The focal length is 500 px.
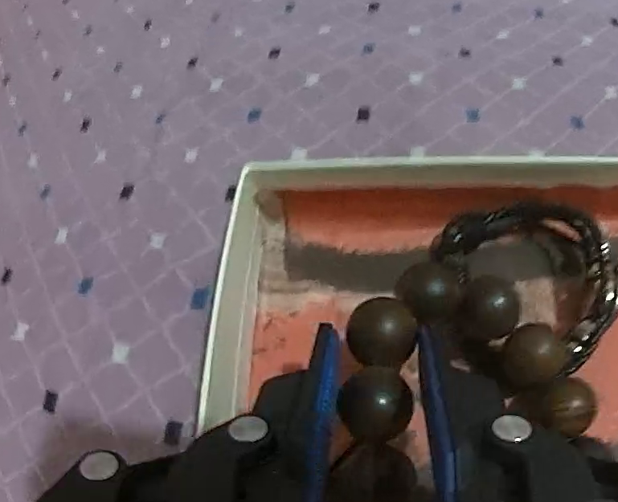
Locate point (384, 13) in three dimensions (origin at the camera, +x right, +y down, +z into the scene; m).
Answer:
(0.044, -0.145, 0.276)

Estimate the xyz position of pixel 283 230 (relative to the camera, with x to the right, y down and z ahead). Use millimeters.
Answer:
(-10, -8, 189)

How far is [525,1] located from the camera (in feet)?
0.886

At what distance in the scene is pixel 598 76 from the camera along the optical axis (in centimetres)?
22.4

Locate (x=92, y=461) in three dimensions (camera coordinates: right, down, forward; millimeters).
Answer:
(-35, 34, 69)

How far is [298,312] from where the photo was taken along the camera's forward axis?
173 millimetres

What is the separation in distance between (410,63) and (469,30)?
5.0cm

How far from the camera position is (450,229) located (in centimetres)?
17.4

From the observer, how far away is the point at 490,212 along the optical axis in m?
0.170

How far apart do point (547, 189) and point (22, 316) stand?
0.220 metres

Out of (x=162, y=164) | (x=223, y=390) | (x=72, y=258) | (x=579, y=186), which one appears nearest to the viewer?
(x=223, y=390)

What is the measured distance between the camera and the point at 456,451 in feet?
0.234

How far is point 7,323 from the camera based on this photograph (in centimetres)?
18.8

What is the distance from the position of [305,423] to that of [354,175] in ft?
0.342

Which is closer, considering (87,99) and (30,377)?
(30,377)

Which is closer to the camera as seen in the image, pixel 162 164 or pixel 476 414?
pixel 476 414

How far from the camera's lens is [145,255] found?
199 millimetres

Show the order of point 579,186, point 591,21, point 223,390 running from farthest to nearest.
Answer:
point 591,21
point 579,186
point 223,390

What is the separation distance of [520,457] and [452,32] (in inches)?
9.94

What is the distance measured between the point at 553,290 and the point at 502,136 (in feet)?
0.265

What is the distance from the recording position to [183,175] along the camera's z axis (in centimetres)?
22.1

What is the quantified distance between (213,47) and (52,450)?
0.234m

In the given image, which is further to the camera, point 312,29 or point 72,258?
point 312,29
